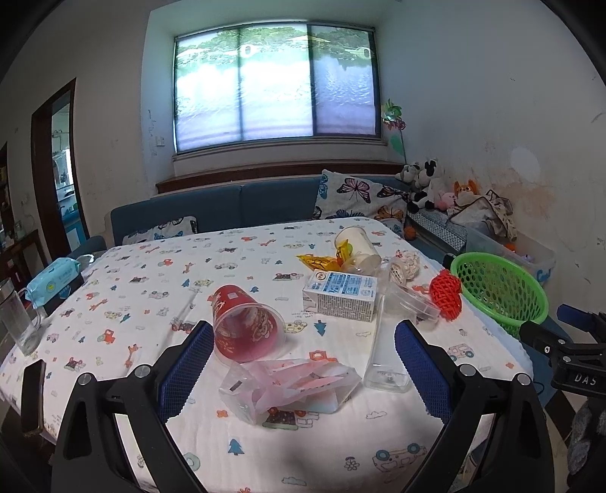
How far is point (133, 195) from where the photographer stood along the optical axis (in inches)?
54.49

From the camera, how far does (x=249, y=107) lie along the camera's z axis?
181.1cm

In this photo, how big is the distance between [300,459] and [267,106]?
2339 millimetres

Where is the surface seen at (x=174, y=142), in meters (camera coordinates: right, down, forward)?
(-1.244, -1.124, 1.817)

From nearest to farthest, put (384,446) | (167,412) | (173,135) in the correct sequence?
1. (167,412)
2. (384,446)
3. (173,135)

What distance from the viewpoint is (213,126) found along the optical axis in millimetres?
1838

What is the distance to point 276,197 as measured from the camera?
1.412 m

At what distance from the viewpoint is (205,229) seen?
4.661 feet

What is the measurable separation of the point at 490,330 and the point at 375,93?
2.431 m

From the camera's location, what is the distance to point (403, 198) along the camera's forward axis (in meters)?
1.390

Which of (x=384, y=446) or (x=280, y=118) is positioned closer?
(x=384, y=446)

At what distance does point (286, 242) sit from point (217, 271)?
0.677ft

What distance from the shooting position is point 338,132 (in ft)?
6.630

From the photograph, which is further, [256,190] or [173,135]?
[173,135]

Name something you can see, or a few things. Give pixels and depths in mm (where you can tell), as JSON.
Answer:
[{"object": "milk carton", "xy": [341, 296], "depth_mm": 325}, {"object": "blue wipes pack", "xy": [55, 281]}, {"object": "red cup", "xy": [246, 330], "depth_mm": 304}, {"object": "phone", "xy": [32, 394]}, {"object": "clear box", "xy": [386, 353]}, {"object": "crumpled pink plastic bag", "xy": [292, 387]}]

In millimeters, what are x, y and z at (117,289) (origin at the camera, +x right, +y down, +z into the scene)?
(-436, 74, 422)

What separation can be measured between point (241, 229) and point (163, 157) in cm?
156.4

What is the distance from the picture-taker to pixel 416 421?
6.94 inches
